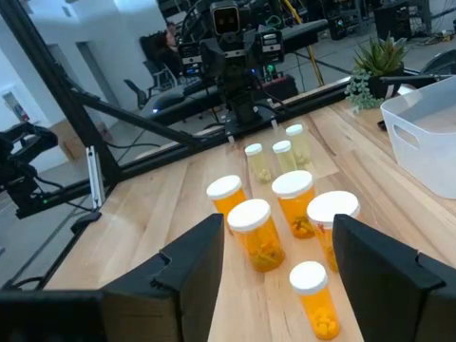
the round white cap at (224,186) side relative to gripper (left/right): Left.
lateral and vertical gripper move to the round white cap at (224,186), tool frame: 4.9 centimetres to the left; 9.5 centimetres down.
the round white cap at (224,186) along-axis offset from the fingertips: 25.8 centimetres.
